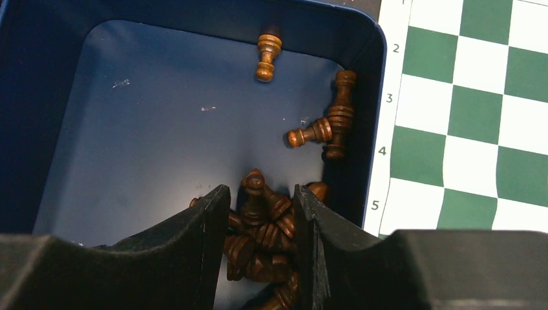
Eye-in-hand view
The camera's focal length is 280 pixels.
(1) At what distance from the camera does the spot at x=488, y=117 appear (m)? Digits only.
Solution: 0.193
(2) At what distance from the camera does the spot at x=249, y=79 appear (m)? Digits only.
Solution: 0.187
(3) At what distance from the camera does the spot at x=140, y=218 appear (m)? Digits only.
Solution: 0.175
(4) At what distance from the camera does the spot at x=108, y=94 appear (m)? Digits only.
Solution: 0.182
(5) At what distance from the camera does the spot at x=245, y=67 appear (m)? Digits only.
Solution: 0.188
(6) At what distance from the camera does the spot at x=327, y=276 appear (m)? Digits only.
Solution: 0.062
